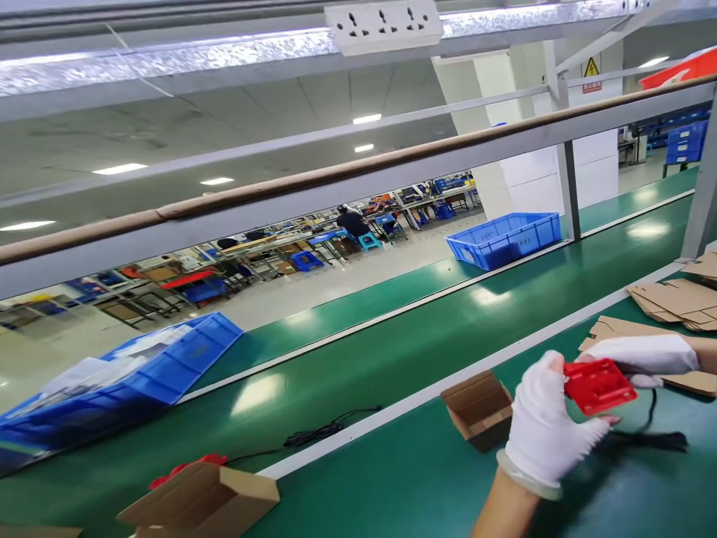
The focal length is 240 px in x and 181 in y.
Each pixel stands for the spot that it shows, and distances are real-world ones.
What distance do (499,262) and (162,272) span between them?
1008.1 centimetres

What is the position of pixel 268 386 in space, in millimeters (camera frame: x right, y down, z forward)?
(-251, 485, 906)

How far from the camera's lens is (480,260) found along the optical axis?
2.955 ft

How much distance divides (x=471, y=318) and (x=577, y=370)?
50.8cm

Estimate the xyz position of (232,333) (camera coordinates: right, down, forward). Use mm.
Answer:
(-554, 420, 1507)

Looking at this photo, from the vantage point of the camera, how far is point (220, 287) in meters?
9.38

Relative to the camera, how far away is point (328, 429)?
0.58 m

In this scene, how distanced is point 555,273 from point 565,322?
0.59 m

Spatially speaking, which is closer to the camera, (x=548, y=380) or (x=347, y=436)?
(x=548, y=380)

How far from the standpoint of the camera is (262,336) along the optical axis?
1.38 meters

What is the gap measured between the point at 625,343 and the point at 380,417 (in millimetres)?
524

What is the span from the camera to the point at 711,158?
254 mm

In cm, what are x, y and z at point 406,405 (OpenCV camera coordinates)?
(9.5, 39.3, 51.0)

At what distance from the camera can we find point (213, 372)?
1195 millimetres

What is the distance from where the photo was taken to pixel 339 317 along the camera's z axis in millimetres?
1217

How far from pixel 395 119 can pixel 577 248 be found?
3.252 ft

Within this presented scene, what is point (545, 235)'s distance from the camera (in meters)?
0.85

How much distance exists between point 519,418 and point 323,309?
1.24m

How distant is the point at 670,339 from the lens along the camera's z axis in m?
0.14
